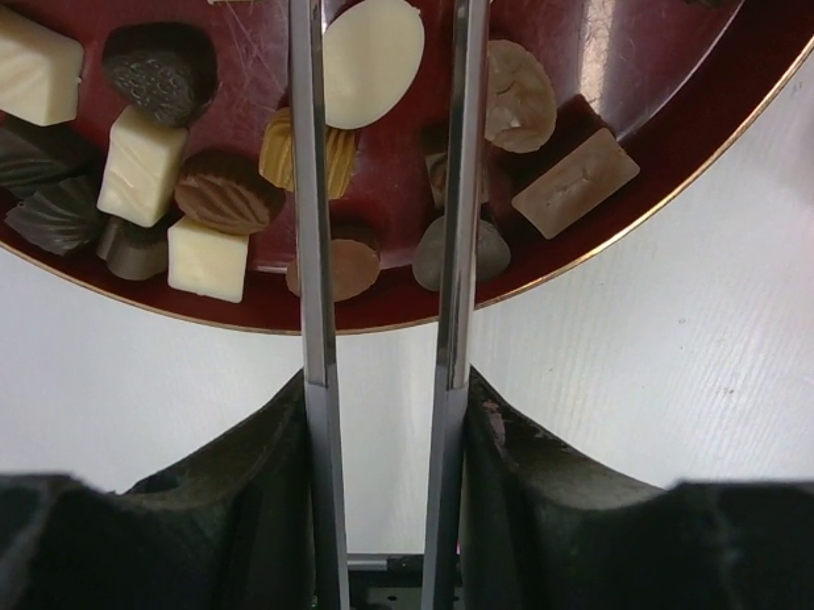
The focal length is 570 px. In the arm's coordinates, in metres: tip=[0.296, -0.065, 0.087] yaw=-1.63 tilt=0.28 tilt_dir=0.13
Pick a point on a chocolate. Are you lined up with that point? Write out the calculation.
Chocolate: at (160, 55)
Going straight down, the gripper lands at: (400, 233)
Error right in the image ≈ -0.067 m
Error up in the image ≈ 0.065 m
Image right, in the arm's axes = (cos(yaw), sin(yaw)) = (cos(-1.63), sin(-1.63)) = (-0.059, -0.998)
Image up, in the arm's axes = (-sin(yaw), cos(yaw)) = (0.998, -0.059)
Move = error right × image right + error up × image up = -0.067 × (-0.059, -0.998) + 0.065 × (0.998, -0.059) = (0.069, 0.063) m
Target = tip + move = (0.296, -0.065) + (0.069, 0.063) = (0.365, -0.002) m
Distance to move = √(0.069² + 0.063²) = 0.093 m
Lined up (within 0.02 m)? 0.093 ≥ 0.02, so no
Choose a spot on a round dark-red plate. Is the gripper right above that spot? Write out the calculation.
Round dark-red plate: at (676, 66)
Going straight down, the gripper lands at: (400, 233)
Error right in the image ≈ 0.084 m
Error up in the image ≈ 0.059 m
Image right, in the arm's axes = (cos(yaw), sin(yaw)) = (cos(-1.63), sin(-1.63)) = (-0.059, -0.998)
Image up, in the arm's axes = (-sin(yaw), cos(yaw)) = (0.998, -0.059)
Move = error right × image right + error up × image up = 0.084 × (-0.059, -0.998) + 0.059 × (0.998, -0.059) = (0.054, -0.087) m
Target = tip + move = (0.296, -0.065) + (0.054, -0.087) = (0.350, -0.152) m
Distance to move = √(0.054² + (-0.087)²) = 0.102 m
Lined up (within 0.02 m)? 0.102 ≥ 0.02, so no
